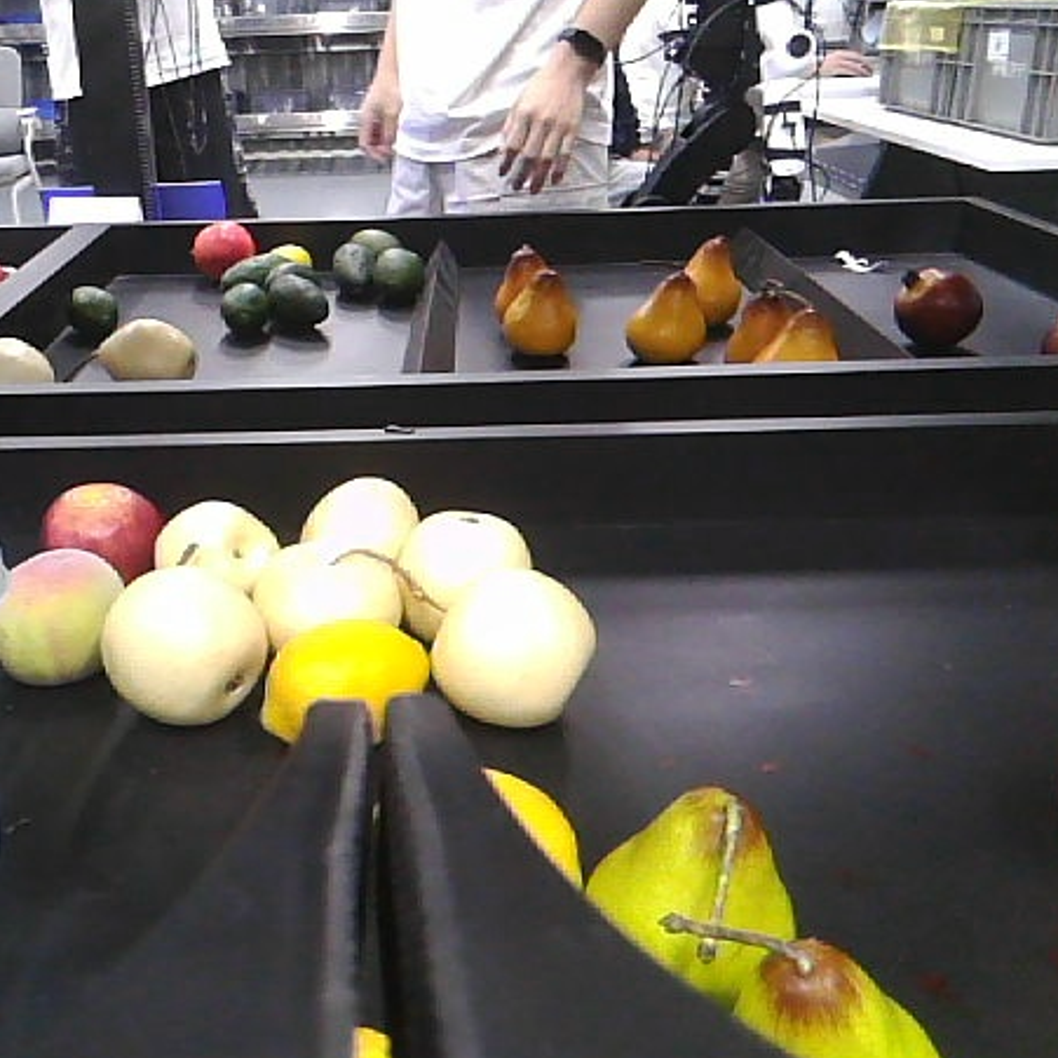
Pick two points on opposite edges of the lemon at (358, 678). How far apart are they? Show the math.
Real size ≈ 8.3 cm
Edges: (268, 684), (430, 675)
Size in the image = sqrt((430 - 268)^2 + (684 - 675)^2) = 162 px
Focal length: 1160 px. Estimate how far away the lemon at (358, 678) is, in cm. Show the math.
Depth = focal length * real size / size in the image = 1160 * 8.3 / 162 = 59.4 cm
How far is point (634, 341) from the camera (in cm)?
116.6
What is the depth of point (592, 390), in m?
0.913
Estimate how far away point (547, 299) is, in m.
1.163
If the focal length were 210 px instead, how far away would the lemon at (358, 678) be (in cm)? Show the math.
Depth = focal length * real size / size in the image = 210 * 8.3 / 162 = 10.8 cm
